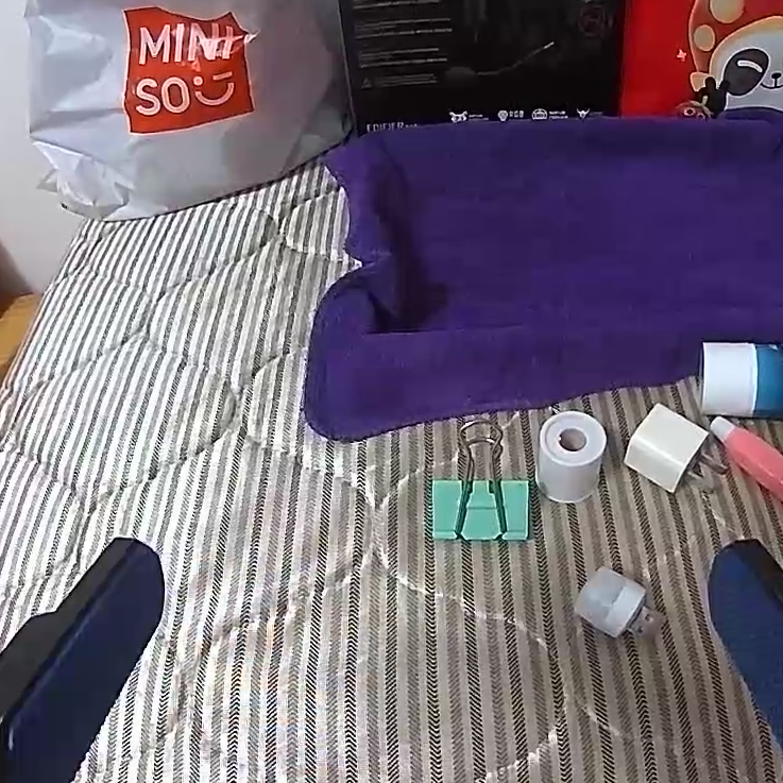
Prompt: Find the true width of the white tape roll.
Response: 27 millimeters

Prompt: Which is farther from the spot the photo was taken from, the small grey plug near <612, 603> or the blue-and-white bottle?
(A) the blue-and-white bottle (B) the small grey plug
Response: (A) the blue-and-white bottle

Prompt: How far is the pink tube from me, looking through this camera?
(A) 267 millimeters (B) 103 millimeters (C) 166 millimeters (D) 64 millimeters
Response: (A) 267 millimeters

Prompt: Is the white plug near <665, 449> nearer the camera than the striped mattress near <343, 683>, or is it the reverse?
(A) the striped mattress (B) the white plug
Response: (A) the striped mattress

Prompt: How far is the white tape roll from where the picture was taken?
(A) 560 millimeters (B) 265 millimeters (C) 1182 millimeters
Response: (B) 265 millimeters

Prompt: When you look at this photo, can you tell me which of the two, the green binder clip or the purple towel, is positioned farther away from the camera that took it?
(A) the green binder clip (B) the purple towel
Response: (B) the purple towel

